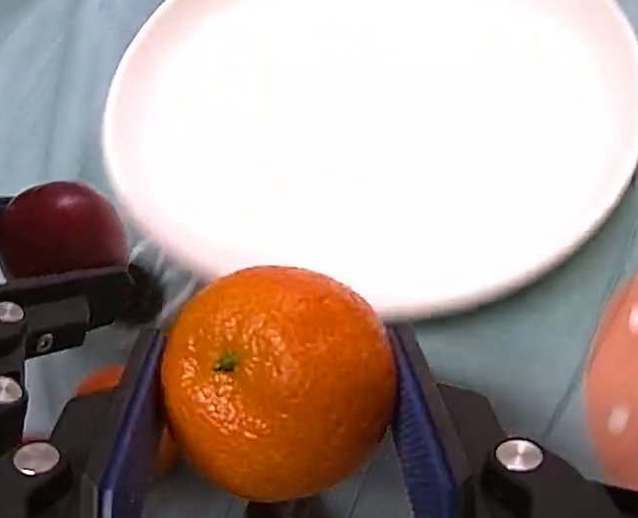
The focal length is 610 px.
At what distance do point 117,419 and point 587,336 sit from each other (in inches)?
7.27

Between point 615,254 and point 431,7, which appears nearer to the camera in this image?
point 615,254

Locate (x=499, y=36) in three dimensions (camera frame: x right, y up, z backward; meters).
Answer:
(0.094, 0.112, -0.287)

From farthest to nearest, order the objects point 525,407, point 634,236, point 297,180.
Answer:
point 297,180, point 634,236, point 525,407

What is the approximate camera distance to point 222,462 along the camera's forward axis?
0.10 m

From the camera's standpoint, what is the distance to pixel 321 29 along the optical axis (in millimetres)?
315

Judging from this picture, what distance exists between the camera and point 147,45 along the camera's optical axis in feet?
0.98

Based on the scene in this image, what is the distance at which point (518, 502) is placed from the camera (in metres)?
0.07

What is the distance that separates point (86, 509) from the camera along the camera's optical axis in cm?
7.1

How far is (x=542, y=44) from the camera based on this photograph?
27.6 centimetres

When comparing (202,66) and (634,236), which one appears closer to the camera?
(634,236)

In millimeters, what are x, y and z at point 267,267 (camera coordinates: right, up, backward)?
(-10, -2, -116)

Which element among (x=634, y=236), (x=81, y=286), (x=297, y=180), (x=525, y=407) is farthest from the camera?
(x=297, y=180)

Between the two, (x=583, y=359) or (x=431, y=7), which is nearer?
(x=583, y=359)

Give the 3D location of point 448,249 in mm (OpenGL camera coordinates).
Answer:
(52, 3, -239)

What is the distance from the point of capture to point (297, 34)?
31.6 cm

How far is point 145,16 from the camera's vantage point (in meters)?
0.35

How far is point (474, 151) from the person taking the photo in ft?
0.85

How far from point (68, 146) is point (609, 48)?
0.28m

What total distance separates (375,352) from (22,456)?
6.1 cm

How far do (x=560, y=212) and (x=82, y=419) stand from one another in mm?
196

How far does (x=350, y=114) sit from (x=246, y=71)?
0.07m
